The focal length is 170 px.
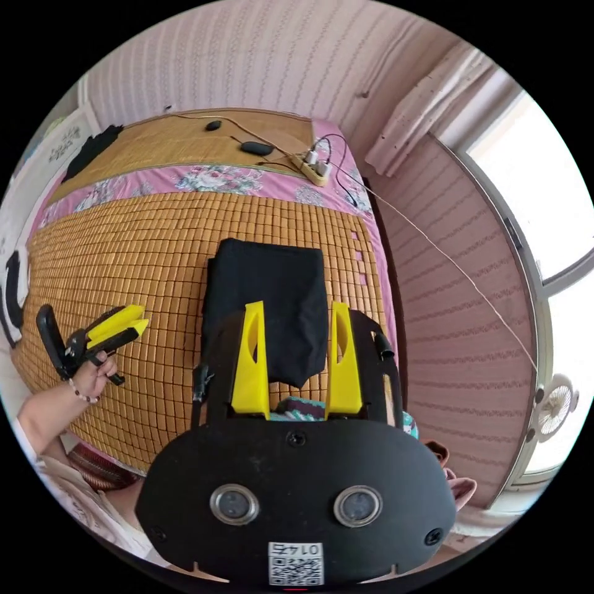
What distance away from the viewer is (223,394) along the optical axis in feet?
0.20

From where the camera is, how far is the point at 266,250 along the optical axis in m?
0.39

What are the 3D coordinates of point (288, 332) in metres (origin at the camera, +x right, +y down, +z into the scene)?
(-0.020, 0.057, 0.354)

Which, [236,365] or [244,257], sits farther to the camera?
[244,257]

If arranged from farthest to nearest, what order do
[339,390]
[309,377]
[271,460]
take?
1. [309,377]
2. [339,390]
3. [271,460]

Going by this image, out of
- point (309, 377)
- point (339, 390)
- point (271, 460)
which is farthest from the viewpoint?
point (309, 377)

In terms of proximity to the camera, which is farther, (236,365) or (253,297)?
(253,297)

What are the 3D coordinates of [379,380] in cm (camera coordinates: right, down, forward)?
(3.6, 3.3, 6.8)

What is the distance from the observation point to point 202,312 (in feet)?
1.19

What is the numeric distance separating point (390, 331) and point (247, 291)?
422 mm

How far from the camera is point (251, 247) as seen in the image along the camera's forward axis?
1.236ft

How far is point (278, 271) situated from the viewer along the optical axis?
15.09 inches

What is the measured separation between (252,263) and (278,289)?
0.08 metres

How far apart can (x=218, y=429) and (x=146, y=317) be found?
43.9 cm

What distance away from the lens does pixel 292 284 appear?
384mm

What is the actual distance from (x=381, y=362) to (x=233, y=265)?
348mm

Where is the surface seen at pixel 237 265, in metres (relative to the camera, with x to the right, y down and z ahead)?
(-0.131, -0.083, 0.357)

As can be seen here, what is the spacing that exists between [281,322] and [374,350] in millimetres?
286

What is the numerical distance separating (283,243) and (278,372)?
32.5 cm

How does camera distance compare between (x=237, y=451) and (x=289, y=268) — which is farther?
(x=289, y=268)

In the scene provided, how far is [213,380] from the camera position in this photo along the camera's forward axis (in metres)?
0.07

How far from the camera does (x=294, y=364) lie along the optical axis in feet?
1.10

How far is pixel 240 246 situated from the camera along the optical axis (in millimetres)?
368
